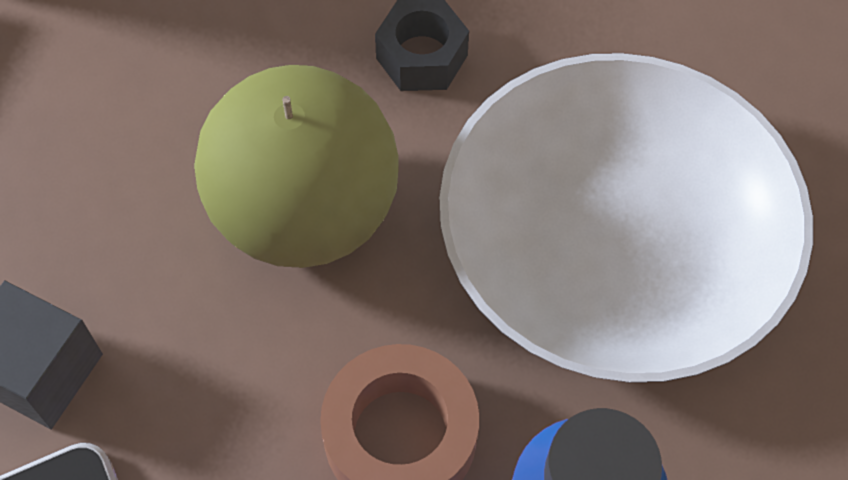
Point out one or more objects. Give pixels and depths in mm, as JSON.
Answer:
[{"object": "cube", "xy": [41, 355], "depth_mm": 409}, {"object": "bowl", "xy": [626, 217], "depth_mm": 465}]

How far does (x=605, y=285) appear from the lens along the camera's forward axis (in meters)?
0.452

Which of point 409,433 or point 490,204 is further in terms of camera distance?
point 490,204

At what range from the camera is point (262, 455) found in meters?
0.427

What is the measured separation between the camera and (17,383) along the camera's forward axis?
1.327 ft

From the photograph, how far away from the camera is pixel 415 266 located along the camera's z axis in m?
0.460

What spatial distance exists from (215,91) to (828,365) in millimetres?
254

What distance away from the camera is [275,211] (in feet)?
1.343

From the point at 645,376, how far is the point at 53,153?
0.240 metres

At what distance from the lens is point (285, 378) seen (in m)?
0.440

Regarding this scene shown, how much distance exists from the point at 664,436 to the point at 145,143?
22.4 cm

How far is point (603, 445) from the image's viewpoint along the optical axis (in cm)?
33.1

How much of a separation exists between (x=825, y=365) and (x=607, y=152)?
11.2 cm

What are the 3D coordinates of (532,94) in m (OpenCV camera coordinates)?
(0.041, -0.055, 0.468)

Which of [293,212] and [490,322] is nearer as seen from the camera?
[293,212]

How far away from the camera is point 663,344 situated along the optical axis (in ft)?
1.430

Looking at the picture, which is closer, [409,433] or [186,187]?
[409,433]

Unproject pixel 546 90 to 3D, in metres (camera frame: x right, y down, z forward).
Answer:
(0.046, -0.056, 0.470)
